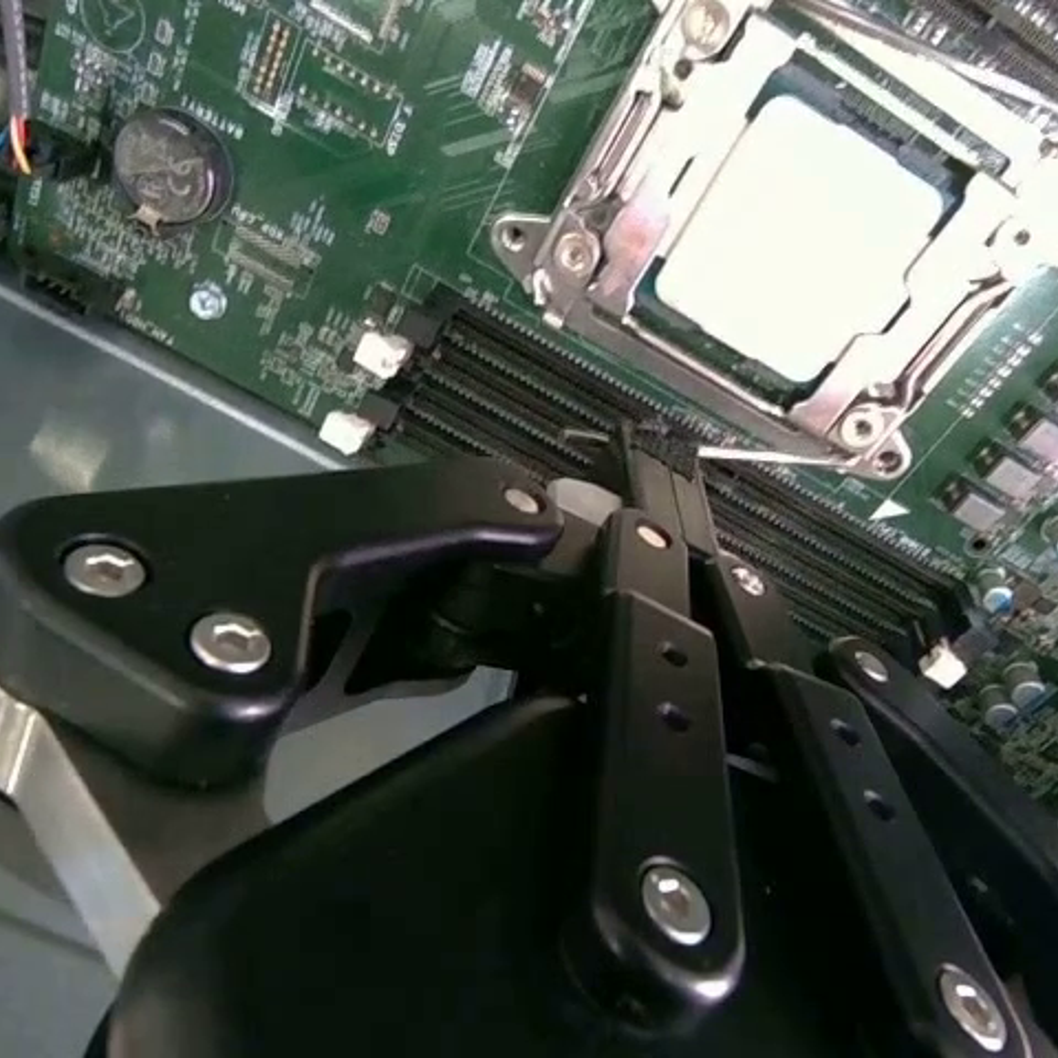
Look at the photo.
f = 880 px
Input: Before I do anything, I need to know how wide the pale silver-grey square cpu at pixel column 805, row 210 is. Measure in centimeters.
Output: The width across the pale silver-grey square cpu at pixel column 805, row 210 works out to 4.3 cm.
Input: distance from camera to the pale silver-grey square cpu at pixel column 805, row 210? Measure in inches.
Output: Seen from the camera, the pale silver-grey square cpu at pixel column 805, row 210 lies at a depth of 6.3 in.
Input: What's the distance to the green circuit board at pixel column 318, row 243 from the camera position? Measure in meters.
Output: The camera sees the green circuit board at pixel column 318, row 243 at a depth of 0.181 m.
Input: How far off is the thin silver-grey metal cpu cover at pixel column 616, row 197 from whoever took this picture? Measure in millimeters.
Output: The distance between the lens and the thin silver-grey metal cpu cover at pixel column 616, row 197 is 166 mm.
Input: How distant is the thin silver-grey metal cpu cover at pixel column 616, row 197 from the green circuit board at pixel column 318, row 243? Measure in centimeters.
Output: The segment joining the green circuit board at pixel column 318, row 243 and the thin silver-grey metal cpu cover at pixel column 616, row 197 has a length of 6.3 cm.
